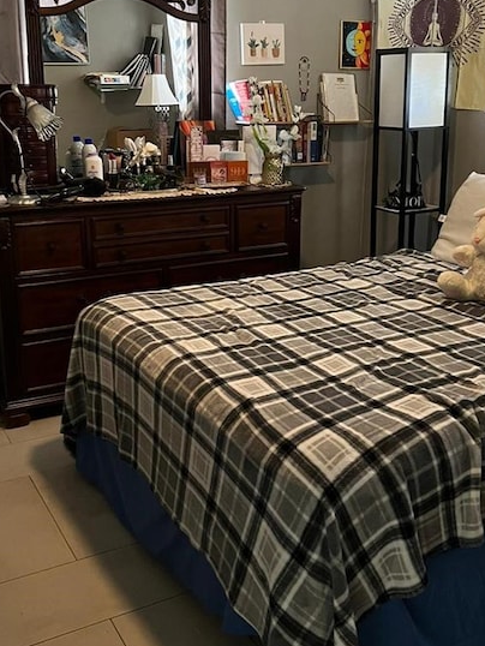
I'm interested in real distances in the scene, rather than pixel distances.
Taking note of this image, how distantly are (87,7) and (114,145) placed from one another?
635mm

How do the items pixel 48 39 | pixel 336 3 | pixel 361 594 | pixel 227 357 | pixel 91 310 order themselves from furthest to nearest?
pixel 336 3
pixel 48 39
pixel 91 310
pixel 227 357
pixel 361 594

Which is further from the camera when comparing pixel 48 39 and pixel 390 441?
pixel 48 39

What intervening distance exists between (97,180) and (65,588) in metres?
1.78

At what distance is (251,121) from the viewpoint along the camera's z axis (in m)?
3.97

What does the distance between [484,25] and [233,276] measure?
5.58ft

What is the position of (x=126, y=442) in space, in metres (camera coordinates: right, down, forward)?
(-0.36, 0.37, 2.48)

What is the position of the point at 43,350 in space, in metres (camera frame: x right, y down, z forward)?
(-0.85, 0.11, 3.37)

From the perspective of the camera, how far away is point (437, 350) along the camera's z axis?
231 cm

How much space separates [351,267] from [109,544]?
57.6 inches

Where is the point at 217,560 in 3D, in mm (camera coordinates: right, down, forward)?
(-61, 589, 1991)

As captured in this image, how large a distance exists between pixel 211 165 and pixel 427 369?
76.1 inches

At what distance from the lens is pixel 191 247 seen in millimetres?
3626

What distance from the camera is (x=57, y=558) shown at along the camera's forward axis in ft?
8.11

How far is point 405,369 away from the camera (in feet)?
7.13

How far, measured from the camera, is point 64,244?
10.9 feet

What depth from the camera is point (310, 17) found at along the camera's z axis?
4.12 meters

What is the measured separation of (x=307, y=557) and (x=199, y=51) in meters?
2.82

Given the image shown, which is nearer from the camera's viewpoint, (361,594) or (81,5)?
(361,594)

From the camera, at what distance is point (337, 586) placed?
5.49 feet

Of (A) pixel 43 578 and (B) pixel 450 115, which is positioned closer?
(A) pixel 43 578

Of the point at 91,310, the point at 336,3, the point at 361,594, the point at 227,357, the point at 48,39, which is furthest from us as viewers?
the point at 336,3

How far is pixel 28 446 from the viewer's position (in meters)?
3.21
